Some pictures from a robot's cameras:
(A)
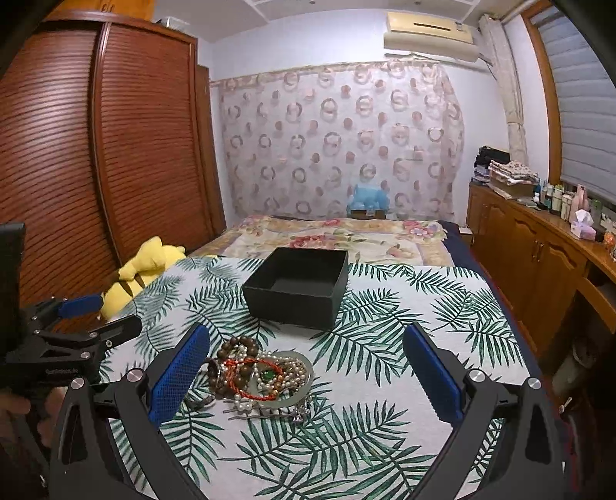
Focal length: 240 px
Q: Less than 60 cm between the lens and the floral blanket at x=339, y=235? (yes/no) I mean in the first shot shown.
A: No
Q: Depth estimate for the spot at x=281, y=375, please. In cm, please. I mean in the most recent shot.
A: 23 cm
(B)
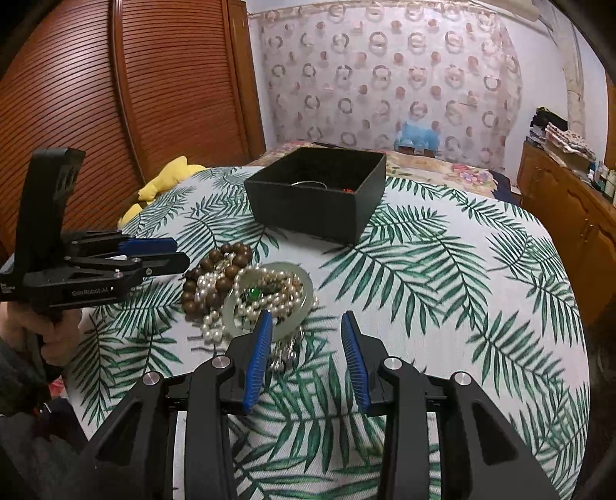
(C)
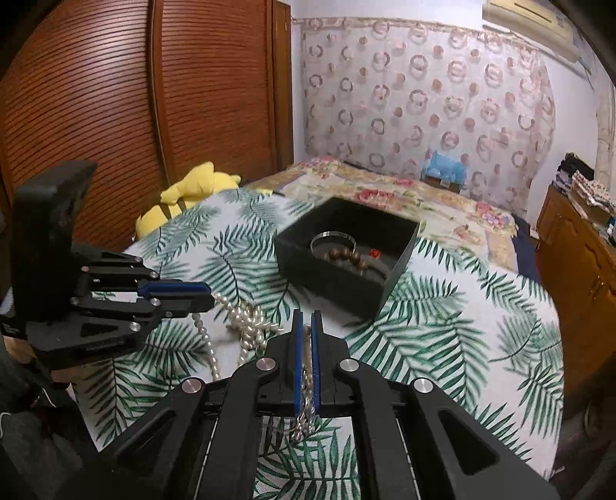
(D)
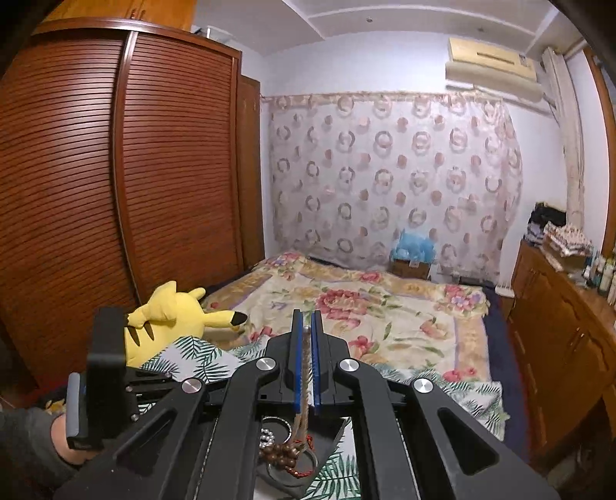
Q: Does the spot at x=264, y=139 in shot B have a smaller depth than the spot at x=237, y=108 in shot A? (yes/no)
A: No
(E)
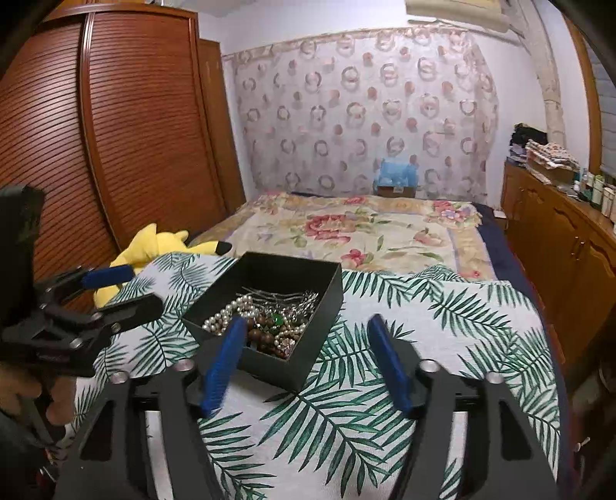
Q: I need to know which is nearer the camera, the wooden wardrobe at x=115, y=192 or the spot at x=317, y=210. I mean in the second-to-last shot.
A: The wooden wardrobe at x=115, y=192
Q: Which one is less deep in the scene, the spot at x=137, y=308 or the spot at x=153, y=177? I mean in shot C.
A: The spot at x=137, y=308
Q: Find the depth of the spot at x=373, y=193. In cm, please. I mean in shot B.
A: 24 cm
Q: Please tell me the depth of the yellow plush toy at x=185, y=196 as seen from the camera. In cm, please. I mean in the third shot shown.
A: 68 cm
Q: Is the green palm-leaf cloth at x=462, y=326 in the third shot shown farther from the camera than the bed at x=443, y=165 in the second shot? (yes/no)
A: No
